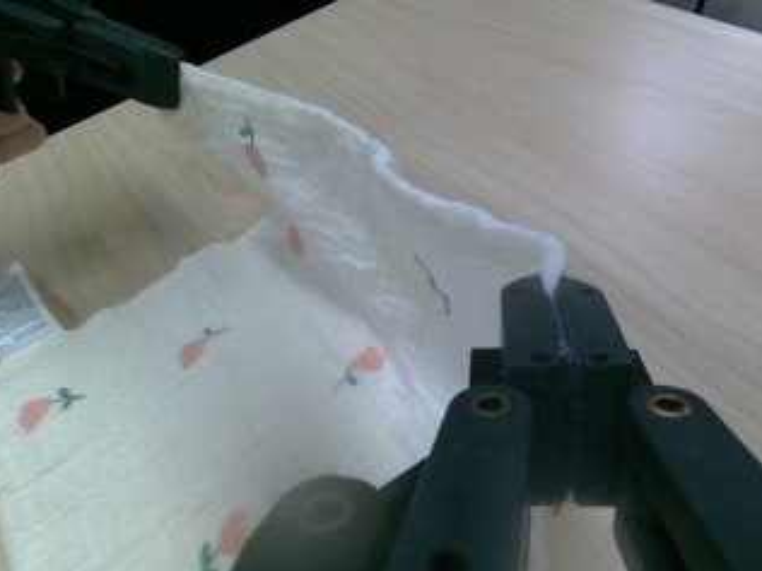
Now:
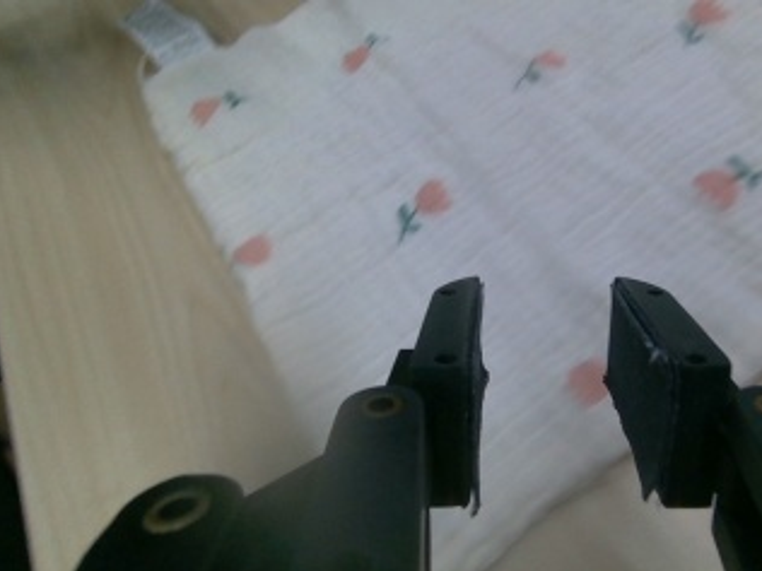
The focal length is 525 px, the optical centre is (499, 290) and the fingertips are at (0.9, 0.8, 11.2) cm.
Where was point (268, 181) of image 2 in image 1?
[81, 507]
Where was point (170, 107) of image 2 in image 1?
out of view
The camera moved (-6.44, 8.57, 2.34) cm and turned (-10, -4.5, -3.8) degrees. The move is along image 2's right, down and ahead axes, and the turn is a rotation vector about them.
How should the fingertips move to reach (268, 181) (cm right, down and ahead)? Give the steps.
In image 1: (81, 507)
Lens distortion: small
Corrected for the turn = (81, 507) rotated by (10, 4.5, 3.8) degrees = (153, 374)
Shift in y = 374 − 181 = 193 px
Pixels from centre = 374 − 290 = 84 px
Depth = (focal length × move down − pixels from centre × move ahead) ÷ shift = (525 × 8.57 − 84 × 2.34) ÷ 193 = (4499.25 − 196.56) ÷ 193 = 4302.69 ÷ 193 = 22.3 cm
Right of the camera = (x − centre x) × depth ÷ focal length = (268 − 499) × 22.3 ÷ 525 = -9.8 cm
Down from the camera = (y − centre y) × depth ÷ focal length = (181 − 290) × 22.3 ÷ 525 = -4.6 cm
Offset = (right, down, depth) − fingertips = (-9.8, -4.6, 22.3) − (0.9, 0.8, 11.2) = (-10.7, -5.4, 11.1) cm
Would the fingertips close on that exact spot? no
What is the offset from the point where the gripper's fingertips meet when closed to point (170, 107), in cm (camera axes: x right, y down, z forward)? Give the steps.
In image 1: out of view, so can't triangulate
Depth ≈ 25.6 cm
Right of the camera ≈ -16.2 cm
Down from the camera ≈ -9.0 cm
Offset = (right, down, depth) − fingertips = (-16.2, -9.0, 25.6) − (0.9, 0.8, 11.2) = (-17.1, -9.8, 14.4) cm
Would the fingertips close on that exact spot? no
